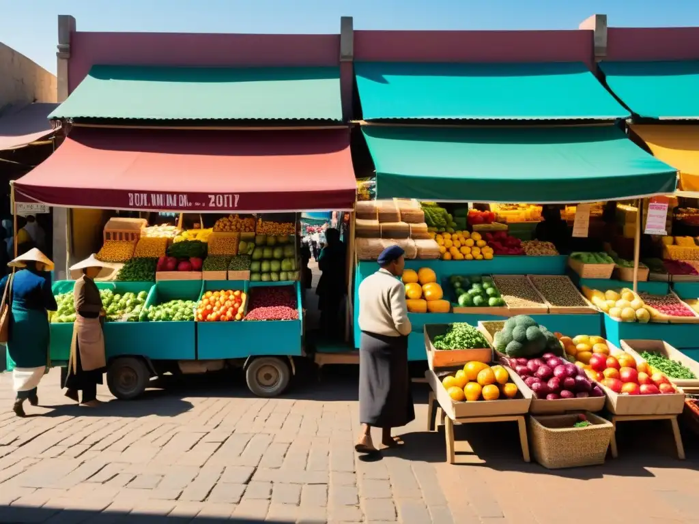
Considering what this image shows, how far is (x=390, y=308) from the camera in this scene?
5031 mm

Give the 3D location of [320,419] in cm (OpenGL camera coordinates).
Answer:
(-34, -184, -619)

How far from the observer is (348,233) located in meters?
9.17

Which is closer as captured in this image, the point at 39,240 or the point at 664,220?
the point at 664,220

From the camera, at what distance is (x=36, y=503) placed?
396cm

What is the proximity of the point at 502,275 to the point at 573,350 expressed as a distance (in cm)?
211

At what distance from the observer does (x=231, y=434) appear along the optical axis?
218 inches

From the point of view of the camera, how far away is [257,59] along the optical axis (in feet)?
32.8

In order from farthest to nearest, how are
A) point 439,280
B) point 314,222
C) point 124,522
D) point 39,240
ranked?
point 314,222
point 39,240
point 439,280
point 124,522

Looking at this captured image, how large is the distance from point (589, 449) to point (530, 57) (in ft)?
25.4

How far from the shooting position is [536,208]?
11.2m

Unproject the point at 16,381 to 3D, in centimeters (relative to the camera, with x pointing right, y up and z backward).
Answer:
(-393, -141, -629)

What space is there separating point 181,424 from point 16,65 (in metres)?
13.1

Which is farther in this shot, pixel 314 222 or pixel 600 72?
pixel 314 222

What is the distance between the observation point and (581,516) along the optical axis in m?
4.03

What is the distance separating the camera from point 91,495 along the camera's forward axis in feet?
13.5

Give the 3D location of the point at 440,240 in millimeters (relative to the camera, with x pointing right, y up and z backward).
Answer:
(1386, 327, -8109)

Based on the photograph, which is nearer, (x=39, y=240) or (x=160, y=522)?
(x=160, y=522)

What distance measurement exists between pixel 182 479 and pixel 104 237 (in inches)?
242

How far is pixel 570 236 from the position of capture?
9.45m

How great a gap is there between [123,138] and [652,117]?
859 cm

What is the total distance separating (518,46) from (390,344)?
24.5ft

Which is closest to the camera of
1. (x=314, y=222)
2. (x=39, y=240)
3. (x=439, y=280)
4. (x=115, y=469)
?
(x=115, y=469)
